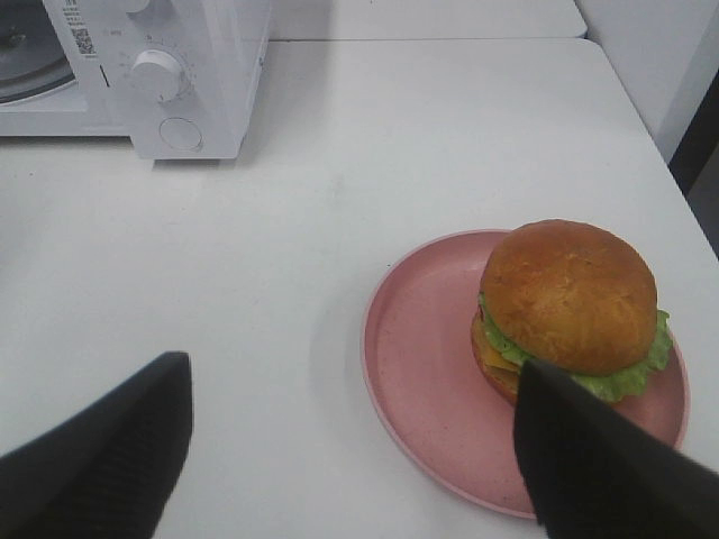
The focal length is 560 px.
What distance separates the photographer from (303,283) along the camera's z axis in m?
0.439

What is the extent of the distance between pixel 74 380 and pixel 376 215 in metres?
0.261

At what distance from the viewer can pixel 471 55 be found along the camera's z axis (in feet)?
2.137

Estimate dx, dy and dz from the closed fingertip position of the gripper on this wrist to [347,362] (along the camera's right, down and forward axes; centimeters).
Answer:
(-0.9, 4.8, 27.3)

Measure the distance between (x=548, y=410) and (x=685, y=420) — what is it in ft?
0.941

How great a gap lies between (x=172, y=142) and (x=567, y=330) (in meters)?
0.365

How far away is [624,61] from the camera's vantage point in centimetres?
60.7

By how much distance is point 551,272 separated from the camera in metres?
0.319

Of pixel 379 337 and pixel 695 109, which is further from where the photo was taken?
pixel 695 109

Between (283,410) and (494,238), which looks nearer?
(283,410)

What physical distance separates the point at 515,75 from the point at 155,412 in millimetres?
608

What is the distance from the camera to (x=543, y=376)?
4.36 inches

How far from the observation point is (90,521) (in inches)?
2.80

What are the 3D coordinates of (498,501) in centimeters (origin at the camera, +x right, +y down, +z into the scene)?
(7.9, 14.5, 32.5)

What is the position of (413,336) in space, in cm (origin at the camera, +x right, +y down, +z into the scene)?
(3.9, 6.2, 40.0)

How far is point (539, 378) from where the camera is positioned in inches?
4.36

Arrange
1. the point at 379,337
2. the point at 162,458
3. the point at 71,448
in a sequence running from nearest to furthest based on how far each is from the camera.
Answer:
the point at 71,448 < the point at 162,458 < the point at 379,337

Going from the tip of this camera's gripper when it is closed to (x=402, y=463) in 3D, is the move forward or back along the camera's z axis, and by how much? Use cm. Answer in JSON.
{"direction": "forward", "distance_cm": 22.5}

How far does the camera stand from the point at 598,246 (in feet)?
1.060

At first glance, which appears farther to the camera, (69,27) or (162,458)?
(69,27)

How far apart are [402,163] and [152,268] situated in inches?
9.51

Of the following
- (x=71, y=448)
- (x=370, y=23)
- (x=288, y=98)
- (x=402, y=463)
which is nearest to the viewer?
(x=71, y=448)

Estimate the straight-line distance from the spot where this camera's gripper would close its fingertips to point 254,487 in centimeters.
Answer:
25.3

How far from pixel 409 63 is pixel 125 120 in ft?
1.051

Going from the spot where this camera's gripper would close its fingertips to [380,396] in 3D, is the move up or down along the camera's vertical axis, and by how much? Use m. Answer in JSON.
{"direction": "down", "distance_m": 0.065}

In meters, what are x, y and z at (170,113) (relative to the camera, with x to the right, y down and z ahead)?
(-0.160, -0.114, 0.475)

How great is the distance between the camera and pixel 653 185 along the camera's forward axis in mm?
505
